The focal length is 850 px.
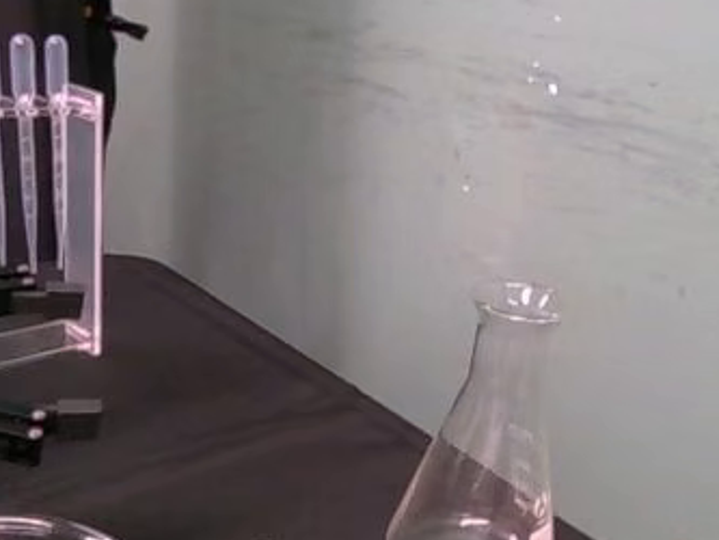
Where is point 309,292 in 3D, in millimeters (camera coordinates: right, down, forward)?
(-69, 32, 1160)

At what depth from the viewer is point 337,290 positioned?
3.644 feet

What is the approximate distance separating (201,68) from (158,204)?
283mm

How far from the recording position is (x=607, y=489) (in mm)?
819

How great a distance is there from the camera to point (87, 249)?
2.031ft

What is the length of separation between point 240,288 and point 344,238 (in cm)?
27.9

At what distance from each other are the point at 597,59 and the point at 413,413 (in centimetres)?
46.2

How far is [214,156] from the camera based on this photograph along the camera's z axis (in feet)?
4.30

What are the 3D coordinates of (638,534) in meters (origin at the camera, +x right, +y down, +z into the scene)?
(0.259, 0.248, 0.799)

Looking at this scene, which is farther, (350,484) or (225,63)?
(225,63)

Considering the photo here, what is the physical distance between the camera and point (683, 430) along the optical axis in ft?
2.46

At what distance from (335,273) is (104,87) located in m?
0.46

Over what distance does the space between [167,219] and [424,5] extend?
2.269ft

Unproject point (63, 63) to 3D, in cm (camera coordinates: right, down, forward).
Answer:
(-20.2, -14.0, 57.4)

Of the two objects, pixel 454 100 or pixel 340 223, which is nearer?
pixel 454 100

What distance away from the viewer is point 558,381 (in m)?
0.85

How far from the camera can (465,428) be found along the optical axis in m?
0.41

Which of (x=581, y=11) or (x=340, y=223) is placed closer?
(x=581, y=11)

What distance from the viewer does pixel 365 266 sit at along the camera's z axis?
1.06m

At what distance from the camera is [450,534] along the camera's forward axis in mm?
409

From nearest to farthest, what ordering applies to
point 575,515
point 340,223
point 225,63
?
point 575,515
point 340,223
point 225,63

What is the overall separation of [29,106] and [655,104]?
1.633ft

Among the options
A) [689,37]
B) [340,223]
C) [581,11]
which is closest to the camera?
[689,37]
